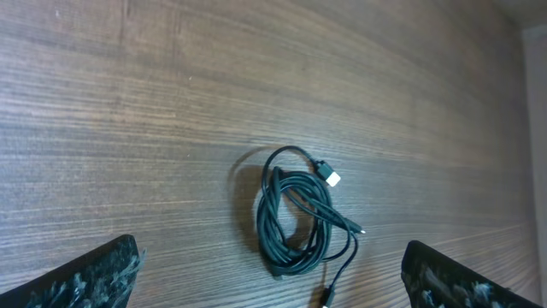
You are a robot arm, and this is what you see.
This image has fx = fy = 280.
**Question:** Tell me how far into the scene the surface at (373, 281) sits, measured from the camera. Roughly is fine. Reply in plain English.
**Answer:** The camera sees the surface at (373, 281) at a depth of 33 cm.

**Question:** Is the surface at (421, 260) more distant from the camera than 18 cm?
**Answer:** no

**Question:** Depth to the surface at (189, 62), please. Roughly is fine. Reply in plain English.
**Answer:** The depth of the surface at (189, 62) is 22 cm.

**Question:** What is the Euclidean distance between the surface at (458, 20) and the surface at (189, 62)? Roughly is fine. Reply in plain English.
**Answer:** Going straight from the surface at (458, 20) to the surface at (189, 62) covers 54 cm.

